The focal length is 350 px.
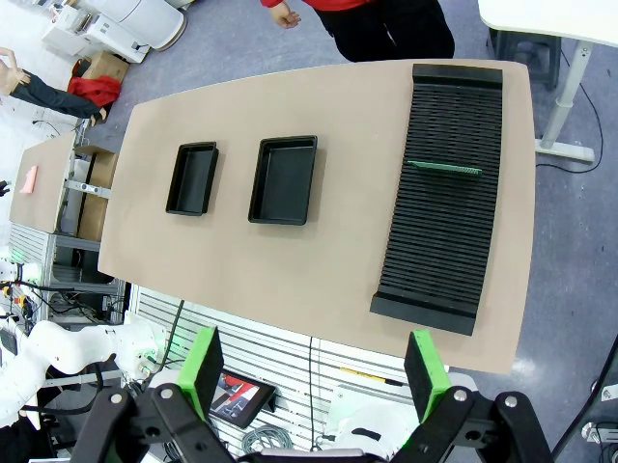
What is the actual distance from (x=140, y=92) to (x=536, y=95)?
9.373 ft

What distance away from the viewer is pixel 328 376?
2.525ft

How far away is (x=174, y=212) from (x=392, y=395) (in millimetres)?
690

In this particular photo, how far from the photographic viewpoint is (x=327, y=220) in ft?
2.244

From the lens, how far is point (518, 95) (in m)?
0.537

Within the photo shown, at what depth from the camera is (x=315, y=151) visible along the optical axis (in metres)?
0.694

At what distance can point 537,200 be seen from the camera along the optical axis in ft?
4.117

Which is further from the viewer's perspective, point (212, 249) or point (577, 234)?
point (577, 234)

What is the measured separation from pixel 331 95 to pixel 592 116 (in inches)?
54.21

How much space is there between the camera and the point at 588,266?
1121mm

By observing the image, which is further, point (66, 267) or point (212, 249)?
point (66, 267)

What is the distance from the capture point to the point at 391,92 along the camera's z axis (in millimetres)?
656

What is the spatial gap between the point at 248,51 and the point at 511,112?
195.1 cm

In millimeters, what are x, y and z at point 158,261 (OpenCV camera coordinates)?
(-412, 56, 883)

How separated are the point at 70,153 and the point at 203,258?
55.78 inches

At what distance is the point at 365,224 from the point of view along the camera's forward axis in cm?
64.9

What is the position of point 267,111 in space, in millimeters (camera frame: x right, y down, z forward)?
(-99, -313, 786)

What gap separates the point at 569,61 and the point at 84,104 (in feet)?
12.000

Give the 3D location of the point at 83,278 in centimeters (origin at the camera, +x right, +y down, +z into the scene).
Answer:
(-170.6, 28.0, 220.8)

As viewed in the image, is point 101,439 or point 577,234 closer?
point 101,439

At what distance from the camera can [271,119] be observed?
778mm

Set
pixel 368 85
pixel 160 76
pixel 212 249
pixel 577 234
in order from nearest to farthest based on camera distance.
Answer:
pixel 368 85, pixel 212 249, pixel 577 234, pixel 160 76

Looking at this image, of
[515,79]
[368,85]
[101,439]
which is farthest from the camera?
[368,85]
